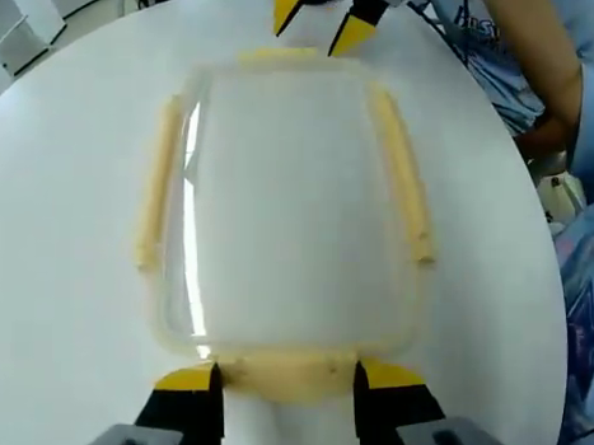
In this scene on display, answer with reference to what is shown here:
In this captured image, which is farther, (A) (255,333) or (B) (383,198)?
(B) (383,198)

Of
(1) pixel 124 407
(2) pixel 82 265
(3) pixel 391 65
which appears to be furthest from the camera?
(3) pixel 391 65

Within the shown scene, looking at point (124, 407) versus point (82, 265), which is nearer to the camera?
point (124, 407)

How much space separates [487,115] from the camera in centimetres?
18.1

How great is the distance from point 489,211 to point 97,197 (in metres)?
0.264

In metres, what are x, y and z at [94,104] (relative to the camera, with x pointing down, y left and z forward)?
(-0.113, 0.183, 0.176)

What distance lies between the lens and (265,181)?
0.148 metres

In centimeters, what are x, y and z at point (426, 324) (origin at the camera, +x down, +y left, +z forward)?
(5.3, -7.0, 12.3)

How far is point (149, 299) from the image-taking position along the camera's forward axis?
124 millimetres

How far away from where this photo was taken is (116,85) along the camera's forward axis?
0.184m

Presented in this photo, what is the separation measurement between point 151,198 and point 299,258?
9.4cm

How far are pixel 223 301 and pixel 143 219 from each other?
0.228 feet

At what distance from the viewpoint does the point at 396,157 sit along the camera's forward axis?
157 mm

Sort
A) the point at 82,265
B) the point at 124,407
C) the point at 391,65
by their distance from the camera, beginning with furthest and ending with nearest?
the point at 391,65, the point at 82,265, the point at 124,407

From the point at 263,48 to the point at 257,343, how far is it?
0.221m

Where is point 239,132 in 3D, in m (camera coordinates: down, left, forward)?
(-0.057, 0.035, 0.160)

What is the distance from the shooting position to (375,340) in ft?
0.396

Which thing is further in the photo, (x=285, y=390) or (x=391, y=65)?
(x=391, y=65)

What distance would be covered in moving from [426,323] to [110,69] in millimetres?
348

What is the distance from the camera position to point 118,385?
10.5cm

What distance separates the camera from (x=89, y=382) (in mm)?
103

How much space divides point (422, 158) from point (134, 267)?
0.188 metres

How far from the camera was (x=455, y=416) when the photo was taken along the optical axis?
0.104m
